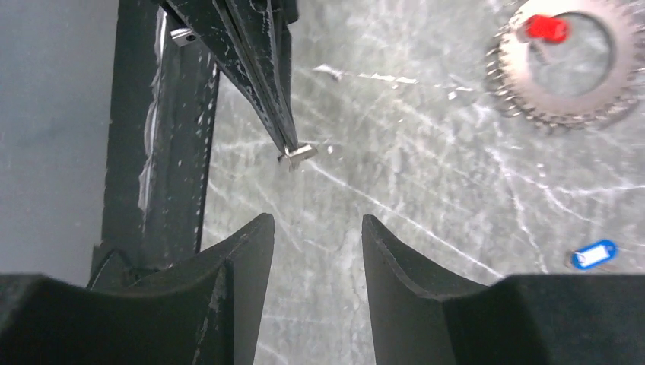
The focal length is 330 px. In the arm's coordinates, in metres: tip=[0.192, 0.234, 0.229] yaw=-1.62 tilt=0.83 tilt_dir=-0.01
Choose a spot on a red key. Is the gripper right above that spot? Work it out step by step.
Red key: at (547, 28)
Where the gripper would land: (334, 189)
Gap right in the image ~ 0.218 m
Gap up in the image ~ 0.165 m
Image right, in the arm's axes = (cos(yaw), sin(yaw)) = (cos(-1.62), sin(-1.62)) = (-0.049, -0.999)
Image up, in the arm's axes = (-sin(yaw), cos(yaw)) = (0.999, -0.049)
Move = gap right * image right + gap up * image up = 0.218 * (-0.049, -0.999) + 0.165 * (0.999, -0.049) = (0.154, -0.226) m
Target = tip + move = (0.192, 0.234) + (0.154, -0.226) = (0.346, 0.008) m
Distance to move = sqrt(0.154**2 + (-0.226)**2) = 0.273 m
Lined up (within 0.02 m)? 0.273 >= 0.02, so no
